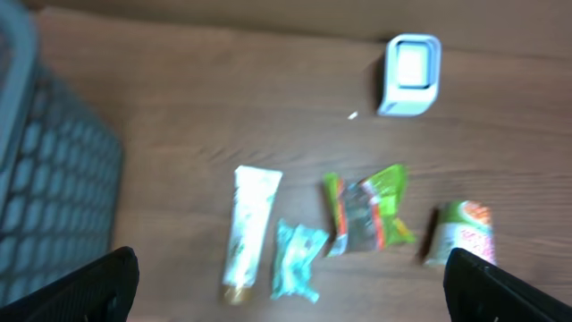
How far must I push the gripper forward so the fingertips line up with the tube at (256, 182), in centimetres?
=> 36.0
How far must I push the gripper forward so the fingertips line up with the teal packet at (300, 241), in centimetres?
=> 28.5
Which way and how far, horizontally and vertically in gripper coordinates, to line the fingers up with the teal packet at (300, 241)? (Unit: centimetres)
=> right: 2.0, down: 24.0
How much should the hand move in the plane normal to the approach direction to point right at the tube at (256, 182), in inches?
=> left: 2.1, down: 7.0
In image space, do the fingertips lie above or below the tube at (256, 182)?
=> below
